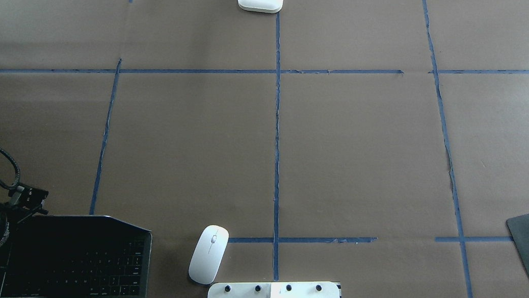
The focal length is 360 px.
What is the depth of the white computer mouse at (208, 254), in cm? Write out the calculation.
Physical span ~ 5.8 cm
Edges: (195, 249), (221, 258)
Apparent span = sqrt((221 - 195)**2 + (258 - 249)**2) = 28 px
Distance = focal length * physical span / apparent span = 360 * 5.8 / 28 = 74.6 cm
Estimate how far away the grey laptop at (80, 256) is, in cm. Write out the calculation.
Physical span ~ 29.5 cm
Edges: (8, 256), (151, 256)
Apparent span = 151 - 8 = 143 px
Distance = focal length * physical span / apparent span = 360 * 29.5 / 143 = 74.3 cm
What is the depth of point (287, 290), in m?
0.709
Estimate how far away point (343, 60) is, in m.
0.905
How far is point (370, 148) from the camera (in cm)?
82.7
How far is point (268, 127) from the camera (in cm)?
84.7
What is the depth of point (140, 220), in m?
0.764
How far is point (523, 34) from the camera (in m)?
0.938
